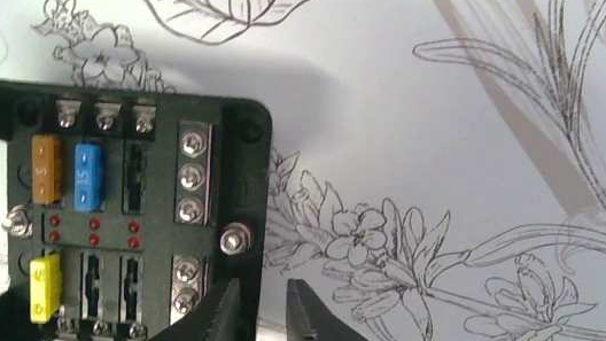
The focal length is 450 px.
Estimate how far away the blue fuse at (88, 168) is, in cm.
12.8
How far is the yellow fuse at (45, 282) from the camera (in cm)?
14.1
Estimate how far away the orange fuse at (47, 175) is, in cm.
13.4
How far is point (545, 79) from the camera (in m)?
0.152
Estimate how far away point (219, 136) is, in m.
0.133
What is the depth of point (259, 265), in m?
0.151
